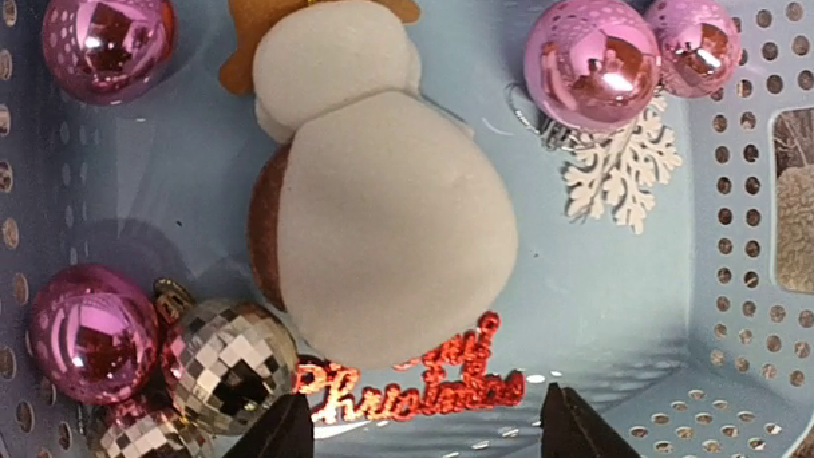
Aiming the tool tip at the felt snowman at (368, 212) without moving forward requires 0.016 m left and 0.025 m up.
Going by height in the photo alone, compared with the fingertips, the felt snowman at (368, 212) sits higher.
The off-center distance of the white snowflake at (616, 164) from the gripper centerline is 0.081 m right.
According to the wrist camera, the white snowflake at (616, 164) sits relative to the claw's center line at 0.016 m up.
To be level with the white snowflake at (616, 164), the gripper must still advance 0.105 m.
